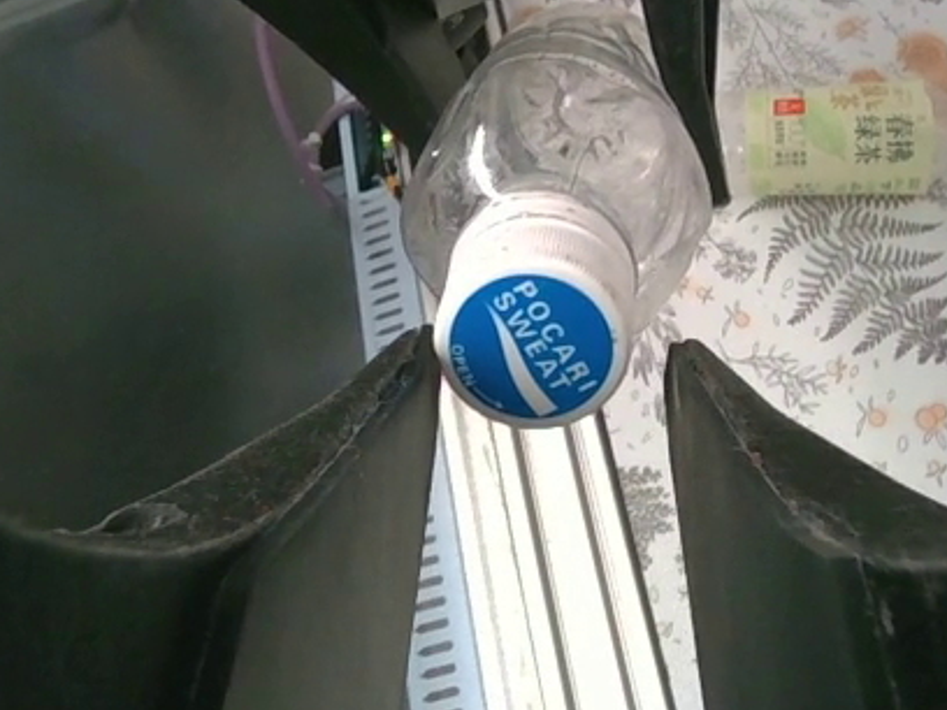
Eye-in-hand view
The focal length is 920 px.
Taking error as where the robot ended minus where it should be, in image x increasing rightward: if it should be at the yellow-green label at (852, 138) but ended at the blue-and-white cap at (539, 293), is the error positive or negative? Answer: Negative
Suppose a person claims the yellow-green label at (852, 138) is farther from the lens than the blue-and-white cap at (539, 293). Is that person right or wrong? Answer: Right
If this were one lens of a stereo pair, which would show the smaller disparity between left and right images: the yellow-green label at (852, 138) or the blue-and-white cap at (539, 293)? Answer: The yellow-green label
If a robot used the blue-and-white cap at (539, 293)'s position as its estimate of where the yellow-green label at (852, 138) is, which way would that estimate be off in the image, right or left? Answer: Left
